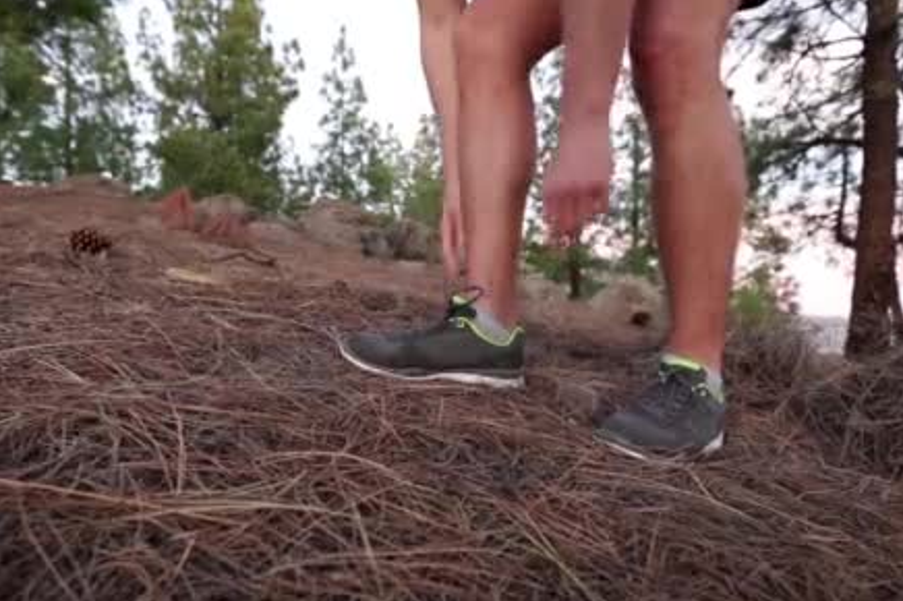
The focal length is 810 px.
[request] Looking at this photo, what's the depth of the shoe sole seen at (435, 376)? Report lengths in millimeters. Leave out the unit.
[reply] 1196
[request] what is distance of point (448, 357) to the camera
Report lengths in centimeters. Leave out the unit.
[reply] 120.2
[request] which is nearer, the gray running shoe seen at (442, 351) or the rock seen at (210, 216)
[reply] gray running shoe
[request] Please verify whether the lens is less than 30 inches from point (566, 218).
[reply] No
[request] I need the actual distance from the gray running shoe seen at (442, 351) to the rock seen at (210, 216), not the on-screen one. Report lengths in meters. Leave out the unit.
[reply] 2.785
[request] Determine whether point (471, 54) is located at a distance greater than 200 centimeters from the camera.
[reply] No
